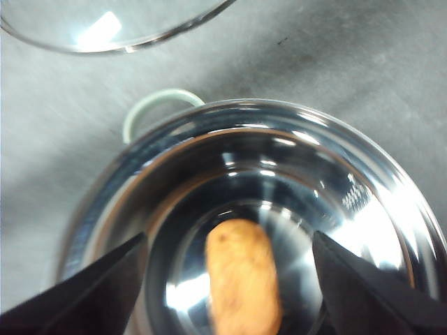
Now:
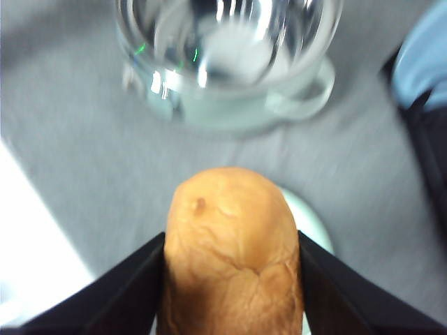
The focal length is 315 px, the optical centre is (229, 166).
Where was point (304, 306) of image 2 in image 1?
on the gripper
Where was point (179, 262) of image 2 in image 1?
moved
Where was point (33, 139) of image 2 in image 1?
out of view
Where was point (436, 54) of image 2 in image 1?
out of view
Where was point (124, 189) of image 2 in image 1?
out of view
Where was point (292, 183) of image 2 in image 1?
out of view
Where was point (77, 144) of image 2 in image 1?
out of view
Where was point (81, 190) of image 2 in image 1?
out of view
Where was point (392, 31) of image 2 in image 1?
out of view
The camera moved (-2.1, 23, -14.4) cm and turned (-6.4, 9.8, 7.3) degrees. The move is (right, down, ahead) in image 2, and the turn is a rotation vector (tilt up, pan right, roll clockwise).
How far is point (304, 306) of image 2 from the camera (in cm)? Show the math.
In image 1: it moves with the camera, so can't triangulate
Depth ≈ 10.5 cm
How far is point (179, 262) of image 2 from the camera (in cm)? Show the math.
In image 1: it moved, so can't triangulate
Depth ≈ 9.7 cm
